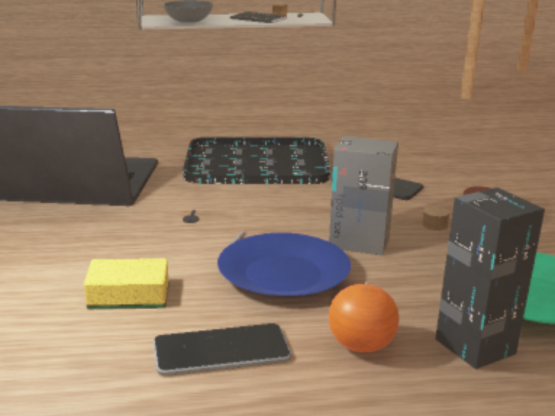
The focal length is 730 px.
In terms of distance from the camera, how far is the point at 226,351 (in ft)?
2.85

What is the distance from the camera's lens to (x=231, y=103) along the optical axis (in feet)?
6.12

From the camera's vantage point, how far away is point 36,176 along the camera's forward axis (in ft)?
4.05

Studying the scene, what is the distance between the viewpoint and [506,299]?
33.00 inches

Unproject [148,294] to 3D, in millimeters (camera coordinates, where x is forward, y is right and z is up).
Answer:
(957, -170, -115)

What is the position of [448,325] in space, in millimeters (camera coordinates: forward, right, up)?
(888, 206, -142)

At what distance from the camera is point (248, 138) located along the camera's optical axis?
1.56m

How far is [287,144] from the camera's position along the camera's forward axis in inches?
61.88

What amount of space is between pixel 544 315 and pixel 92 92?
54.07 inches

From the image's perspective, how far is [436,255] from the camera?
1123mm

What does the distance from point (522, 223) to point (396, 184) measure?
564mm

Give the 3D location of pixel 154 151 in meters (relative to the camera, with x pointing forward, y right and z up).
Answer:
(1.532, -0.258, 0.118)

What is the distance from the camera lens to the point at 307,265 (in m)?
1.08

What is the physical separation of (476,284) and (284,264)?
32.5 centimetres

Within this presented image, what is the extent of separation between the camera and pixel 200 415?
30.44 inches

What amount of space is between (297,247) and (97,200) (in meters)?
0.38
